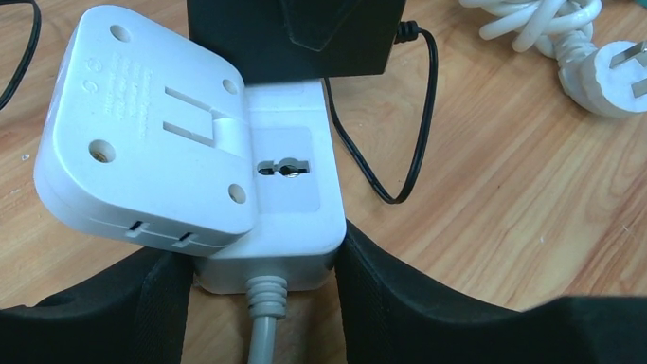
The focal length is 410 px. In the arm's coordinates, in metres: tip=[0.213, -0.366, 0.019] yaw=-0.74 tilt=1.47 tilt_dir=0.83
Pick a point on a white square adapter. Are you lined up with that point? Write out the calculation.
White square adapter: at (187, 163)
Spot straight below the gripper: (268, 225)
Gap right in the image ≈ -0.023 m
Gap up in the image ≈ -0.009 m (measured in the arm's xy plane; from this camera angle, the point appears above the landing spot)
Image right, in the arm's axes = (cos(yaw), sin(yaw)) = (cos(-0.74), sin(-0.74)) = (0.738, -0.674)
Image up, in the arm's axes = (-sin(yaw), cos(yaw)) = (0.674, 0.738)
Move = gap right × image right + gap up × image up = -0.023 × (0.738, -0.674) + (-0.009) × (0.674, 0.738) = (-0.023, 0.009) m
Goal = tip + move = (0.213, -0.366) + (-0.023, 0.009) = (0.190, -0.357) m
Distance to move = √((-0.023)² + 0.009²) = 0.025 m
Lined up (within 0.02 m)? 0.025 ≥ 0.02, so no
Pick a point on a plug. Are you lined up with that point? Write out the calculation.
Plug: at (610, 76)
Spot straight below the gripper: (268, 225)
Gap right in the image ≈ 0.151 m
Gap up in the image ≈ 0.074 m
Image right, in the arm's axes = (cos(yaw), sin(yaw)) = (cos(-0.74), sin(-0.74)) = (0.738, -0.674)
Image up, in the arm's axes = (-sin(yaw), cos(yaw)) = (0.674, 0.738)
Move = gap right × image right + gap up × image up = 0.151 × (0.738, -0.674) + 0.074 × (0.674, 0.738) = (0.161, -0.047) m
Goal = tip + move = (0.213, -0.366) + (0.161, -0.047) = (0.374, -0.413) m
Distance to move = √(0.161² + (-0.047)²) = 0.168 m
Lined up (within 0.02 m)? 0.168 ≥ 0.02, so no
